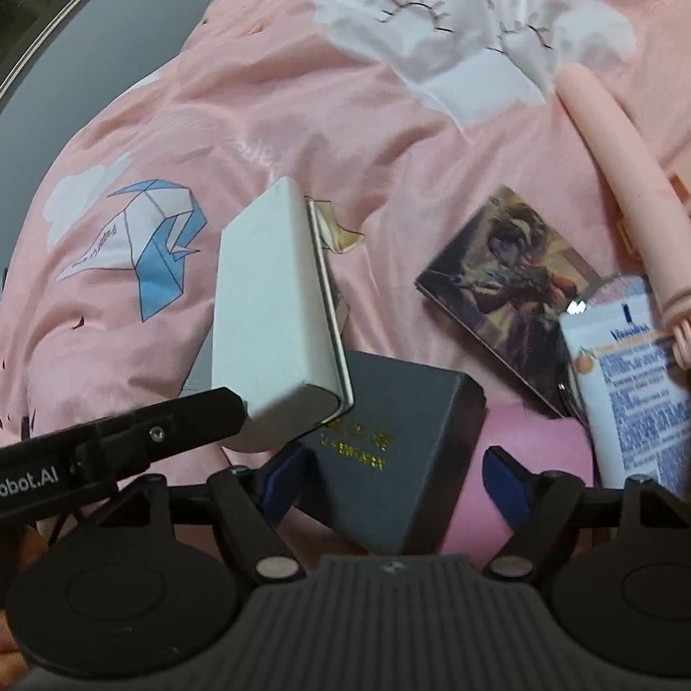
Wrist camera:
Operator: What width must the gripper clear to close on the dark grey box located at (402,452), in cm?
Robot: 6.1 centimeters
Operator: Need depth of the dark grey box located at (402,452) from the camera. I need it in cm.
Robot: 13.9 centimeters
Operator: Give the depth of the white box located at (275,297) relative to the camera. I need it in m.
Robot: 0.170 meters
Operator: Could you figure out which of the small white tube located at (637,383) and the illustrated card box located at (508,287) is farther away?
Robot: the illustrated card box
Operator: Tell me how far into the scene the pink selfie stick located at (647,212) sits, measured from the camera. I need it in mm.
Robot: 131 millimeters
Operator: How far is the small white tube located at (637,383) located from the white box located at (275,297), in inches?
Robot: 6.1 inches
